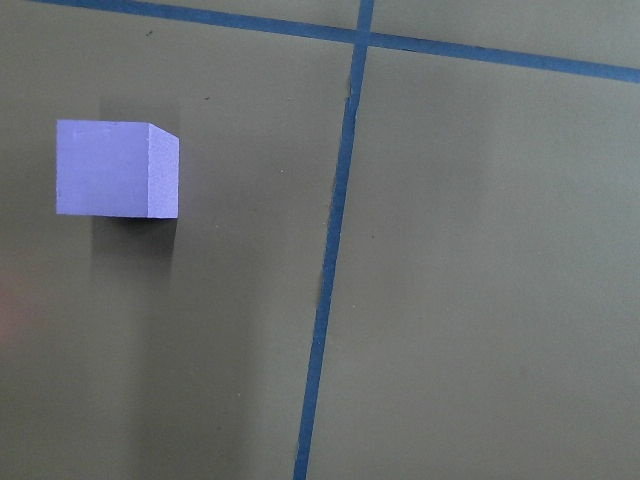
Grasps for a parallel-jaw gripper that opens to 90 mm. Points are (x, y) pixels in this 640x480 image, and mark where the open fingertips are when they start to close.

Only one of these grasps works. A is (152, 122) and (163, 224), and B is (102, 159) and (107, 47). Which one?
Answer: A

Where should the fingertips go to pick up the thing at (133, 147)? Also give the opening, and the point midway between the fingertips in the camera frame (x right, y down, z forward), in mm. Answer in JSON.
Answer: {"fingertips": [[98, 113], [150, 231]], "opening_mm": 89, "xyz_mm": [-137, -46, 323]}

